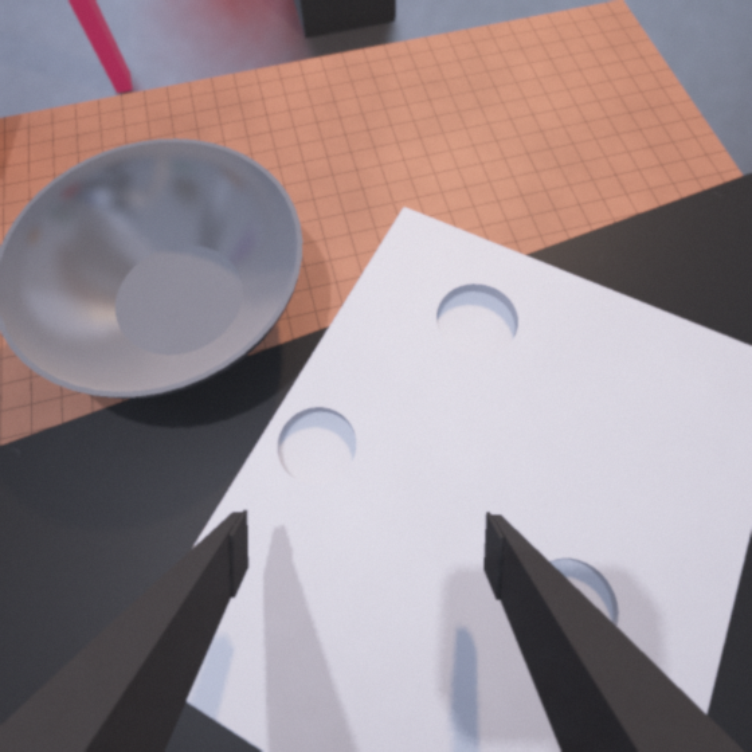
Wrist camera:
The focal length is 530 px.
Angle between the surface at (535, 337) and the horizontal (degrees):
0
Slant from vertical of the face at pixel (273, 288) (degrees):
46
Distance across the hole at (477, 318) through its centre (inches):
1.2
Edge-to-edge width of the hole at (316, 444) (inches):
1.1
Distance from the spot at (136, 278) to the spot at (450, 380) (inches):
6.2
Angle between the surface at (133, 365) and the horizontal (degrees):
39
